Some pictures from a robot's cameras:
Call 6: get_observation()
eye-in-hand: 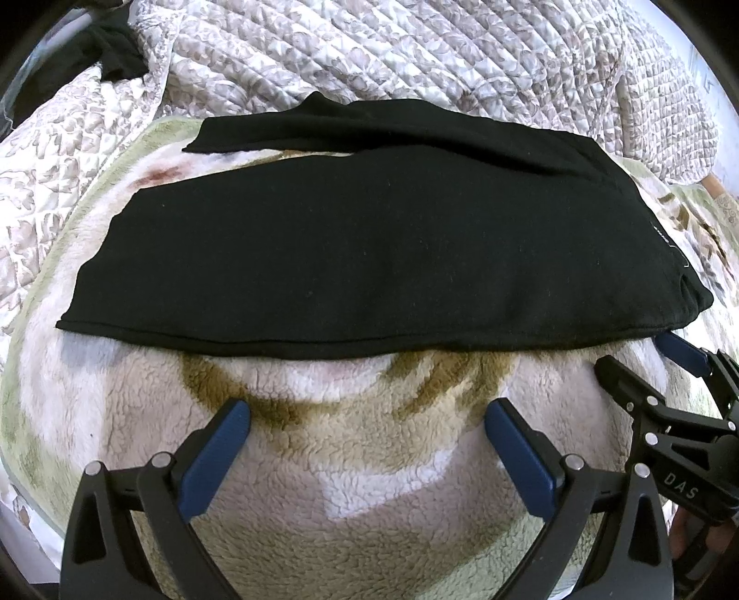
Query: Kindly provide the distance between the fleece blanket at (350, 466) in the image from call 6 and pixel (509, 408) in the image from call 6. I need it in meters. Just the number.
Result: 0.061
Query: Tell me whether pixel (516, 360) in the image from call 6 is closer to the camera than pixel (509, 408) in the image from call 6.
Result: No
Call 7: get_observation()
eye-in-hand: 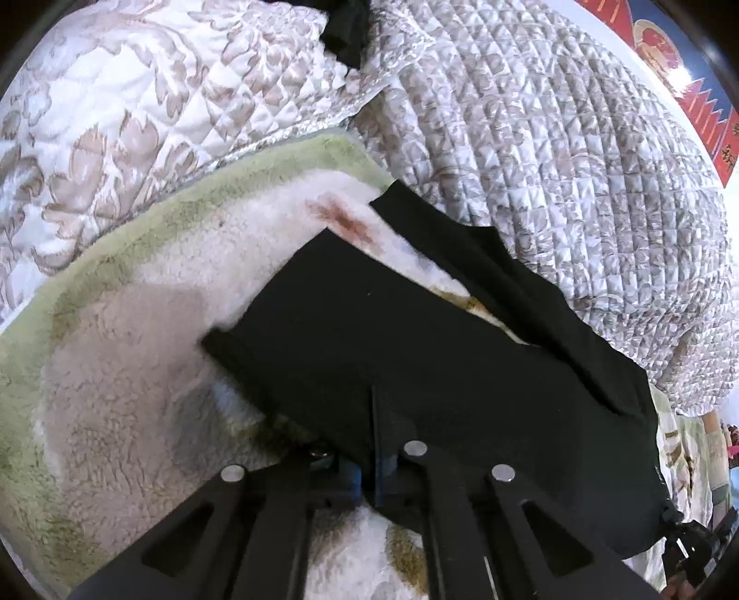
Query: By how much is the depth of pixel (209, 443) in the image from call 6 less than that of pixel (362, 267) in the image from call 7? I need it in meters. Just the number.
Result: 0.108
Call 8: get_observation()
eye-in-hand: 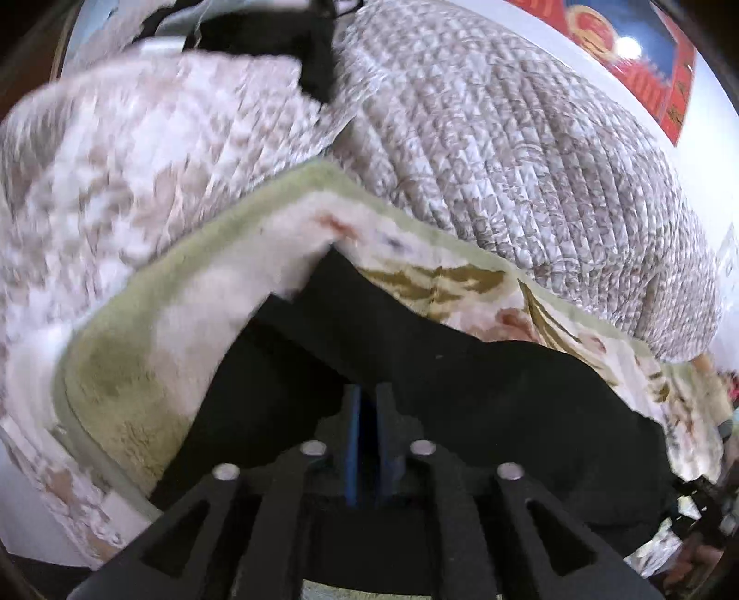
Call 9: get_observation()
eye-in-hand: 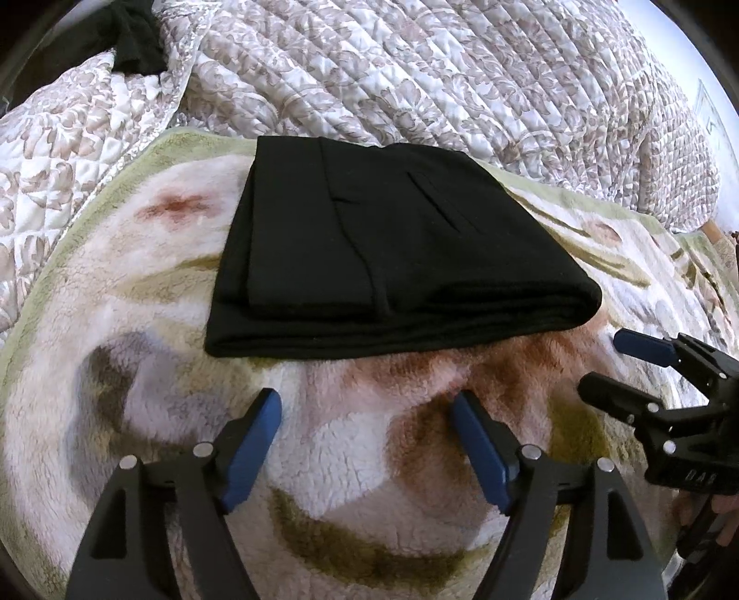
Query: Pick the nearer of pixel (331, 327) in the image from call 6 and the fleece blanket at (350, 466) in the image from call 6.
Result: fleece blanket at (350, 466) in the image from call 6
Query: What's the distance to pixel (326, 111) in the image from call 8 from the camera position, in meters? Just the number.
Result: 0.371
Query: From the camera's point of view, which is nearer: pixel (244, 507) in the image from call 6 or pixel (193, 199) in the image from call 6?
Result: pixel (244, 507) in the image from call 6
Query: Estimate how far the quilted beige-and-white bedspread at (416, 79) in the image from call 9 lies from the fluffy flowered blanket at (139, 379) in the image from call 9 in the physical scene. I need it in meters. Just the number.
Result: 0.401
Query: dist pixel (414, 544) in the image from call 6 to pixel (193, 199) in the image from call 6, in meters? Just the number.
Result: 0.239
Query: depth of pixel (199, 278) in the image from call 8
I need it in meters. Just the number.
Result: 0.168
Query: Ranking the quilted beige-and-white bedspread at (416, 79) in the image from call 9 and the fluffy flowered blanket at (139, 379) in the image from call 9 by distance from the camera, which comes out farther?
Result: quilted beige-and-white bedspread
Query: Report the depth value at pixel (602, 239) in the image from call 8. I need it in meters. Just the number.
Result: 0.398
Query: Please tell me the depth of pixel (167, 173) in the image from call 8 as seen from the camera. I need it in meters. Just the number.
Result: 0.152
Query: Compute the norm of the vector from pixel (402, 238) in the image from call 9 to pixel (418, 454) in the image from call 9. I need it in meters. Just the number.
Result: 0.098
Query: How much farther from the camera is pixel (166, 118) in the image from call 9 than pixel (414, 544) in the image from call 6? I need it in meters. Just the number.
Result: 0.139
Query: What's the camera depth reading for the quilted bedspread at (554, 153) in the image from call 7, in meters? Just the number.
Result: 0.287
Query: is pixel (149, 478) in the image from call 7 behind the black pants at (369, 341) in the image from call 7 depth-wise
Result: No
